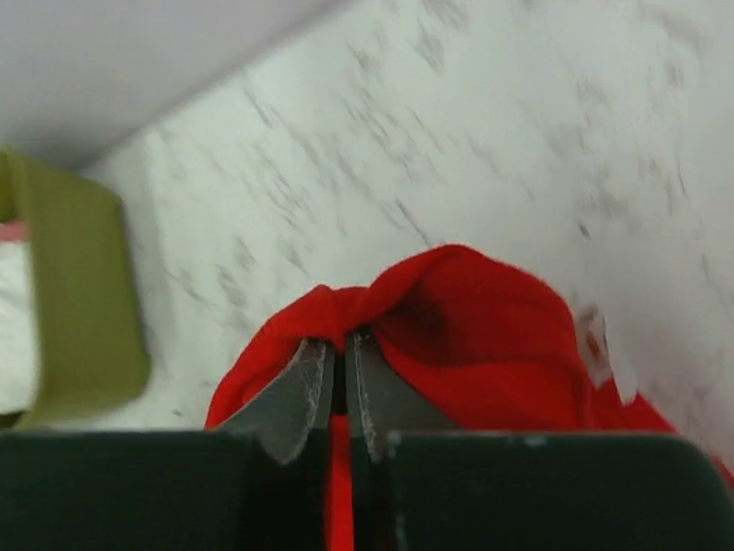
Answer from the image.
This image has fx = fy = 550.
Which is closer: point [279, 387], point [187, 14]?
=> point [279, 387]
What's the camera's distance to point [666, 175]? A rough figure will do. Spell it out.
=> forty-four centimetres
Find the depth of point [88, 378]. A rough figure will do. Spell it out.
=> sixty-five centimetres
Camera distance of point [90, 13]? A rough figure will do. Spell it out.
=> fifty-seven centimetres
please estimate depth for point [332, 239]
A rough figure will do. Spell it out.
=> sixty-one centimetres
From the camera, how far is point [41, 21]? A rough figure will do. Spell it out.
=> fifty-seven centimetres
